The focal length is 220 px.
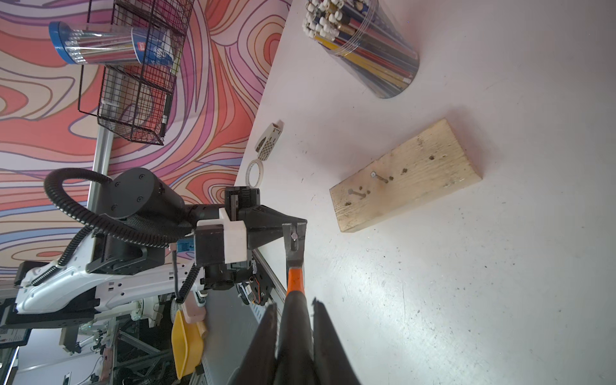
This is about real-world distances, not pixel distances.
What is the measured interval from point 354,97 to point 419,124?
0.15 metres

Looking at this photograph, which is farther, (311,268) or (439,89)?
(311,268)

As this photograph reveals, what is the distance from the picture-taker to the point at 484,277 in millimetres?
261

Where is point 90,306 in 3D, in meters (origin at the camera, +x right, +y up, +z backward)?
(-0.377, -0.194, -0.392)

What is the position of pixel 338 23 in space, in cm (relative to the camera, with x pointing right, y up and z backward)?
(4.9, 18.5, -25.4)

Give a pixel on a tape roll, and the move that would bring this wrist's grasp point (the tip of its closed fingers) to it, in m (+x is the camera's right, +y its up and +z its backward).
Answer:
(255, 173), offset (-0.135, 0.106, -0.584)

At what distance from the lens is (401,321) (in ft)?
1.06

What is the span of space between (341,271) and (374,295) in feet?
0.23

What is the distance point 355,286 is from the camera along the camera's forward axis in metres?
0.39

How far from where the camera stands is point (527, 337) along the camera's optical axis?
9.10 inches

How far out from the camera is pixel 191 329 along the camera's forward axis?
0.76 meters

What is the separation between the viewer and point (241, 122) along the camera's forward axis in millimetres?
739

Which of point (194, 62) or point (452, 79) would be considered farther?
point (194, 62)

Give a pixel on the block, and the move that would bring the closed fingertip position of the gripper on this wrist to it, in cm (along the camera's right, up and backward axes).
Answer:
[406,177], offset (15.4, 7.1, -21.0)

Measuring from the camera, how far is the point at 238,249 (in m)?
0.21

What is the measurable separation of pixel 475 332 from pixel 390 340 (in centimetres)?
11.5

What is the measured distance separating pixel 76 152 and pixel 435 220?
0.78 meters

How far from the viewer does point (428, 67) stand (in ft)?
1.12

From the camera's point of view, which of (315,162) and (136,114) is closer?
(315,162)
